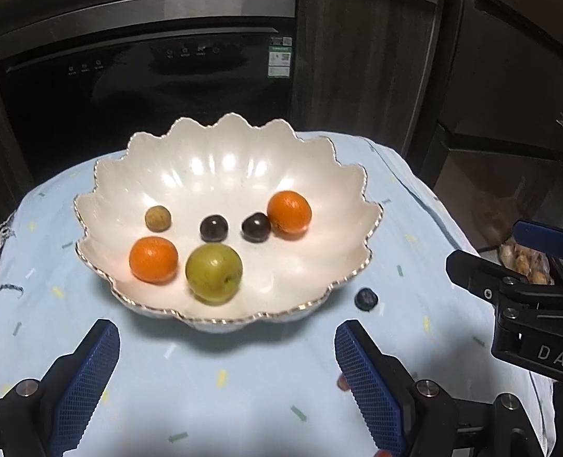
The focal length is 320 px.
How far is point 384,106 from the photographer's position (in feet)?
2.206

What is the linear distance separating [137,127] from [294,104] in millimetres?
321

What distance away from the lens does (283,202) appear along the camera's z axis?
0.309m

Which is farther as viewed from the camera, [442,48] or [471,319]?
[442,48]

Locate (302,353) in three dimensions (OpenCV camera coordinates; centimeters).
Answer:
(2.0, 10.2, 24.9)

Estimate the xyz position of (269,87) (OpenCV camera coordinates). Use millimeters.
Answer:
(-17, -275, 582)

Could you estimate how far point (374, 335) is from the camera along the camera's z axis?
0.265 m

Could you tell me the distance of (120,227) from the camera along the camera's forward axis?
0.292m

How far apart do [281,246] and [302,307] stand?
124 millimetres

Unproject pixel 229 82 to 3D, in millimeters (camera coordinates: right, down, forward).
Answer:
(-89, -278, 557)

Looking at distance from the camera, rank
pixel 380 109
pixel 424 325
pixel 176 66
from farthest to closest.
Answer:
pixel 380 109
pixel 176 66
pixel 424 325

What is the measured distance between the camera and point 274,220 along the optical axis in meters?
0.317

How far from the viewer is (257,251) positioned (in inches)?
12.36

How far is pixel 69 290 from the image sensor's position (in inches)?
10.04

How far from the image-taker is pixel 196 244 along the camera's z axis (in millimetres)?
312

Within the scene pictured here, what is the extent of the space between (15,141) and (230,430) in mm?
683

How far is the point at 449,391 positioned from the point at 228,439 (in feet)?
0.625

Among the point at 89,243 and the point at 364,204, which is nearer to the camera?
the point at 89,243

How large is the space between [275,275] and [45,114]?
55.9 cm

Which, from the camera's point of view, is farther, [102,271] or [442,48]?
[442,48]

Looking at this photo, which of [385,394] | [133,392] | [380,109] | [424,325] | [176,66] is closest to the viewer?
[385,394]

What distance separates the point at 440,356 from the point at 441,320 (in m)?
0.039

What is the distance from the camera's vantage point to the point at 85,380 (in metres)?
0.072
